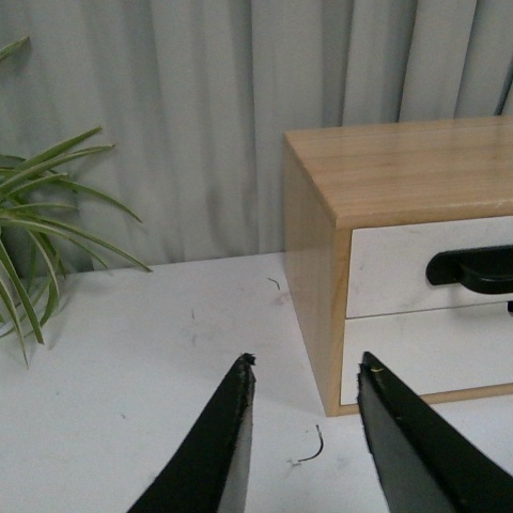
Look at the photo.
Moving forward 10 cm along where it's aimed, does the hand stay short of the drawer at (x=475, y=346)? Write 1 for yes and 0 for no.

1

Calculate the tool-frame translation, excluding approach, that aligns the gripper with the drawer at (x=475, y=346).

It's 7.3 in right and 7.1 in down.

